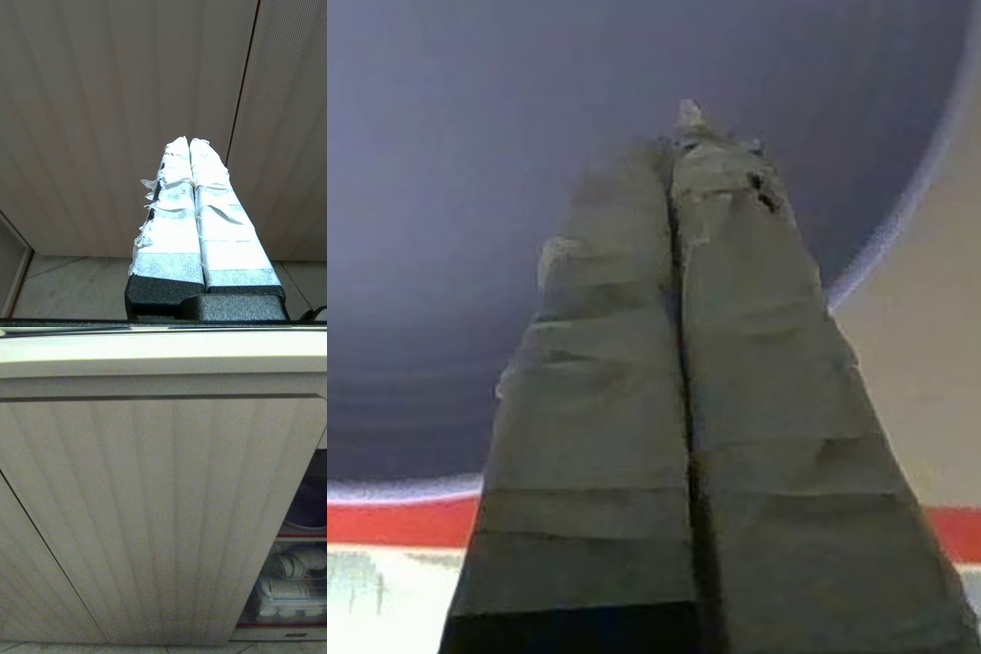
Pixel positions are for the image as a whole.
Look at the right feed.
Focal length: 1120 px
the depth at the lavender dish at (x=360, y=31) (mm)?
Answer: 202 mm
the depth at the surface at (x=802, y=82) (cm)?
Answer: 20.2 cm
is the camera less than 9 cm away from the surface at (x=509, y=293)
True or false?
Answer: false
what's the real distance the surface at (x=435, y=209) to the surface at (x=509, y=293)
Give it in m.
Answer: 0.020 m
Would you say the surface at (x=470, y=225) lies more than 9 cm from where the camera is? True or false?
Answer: true
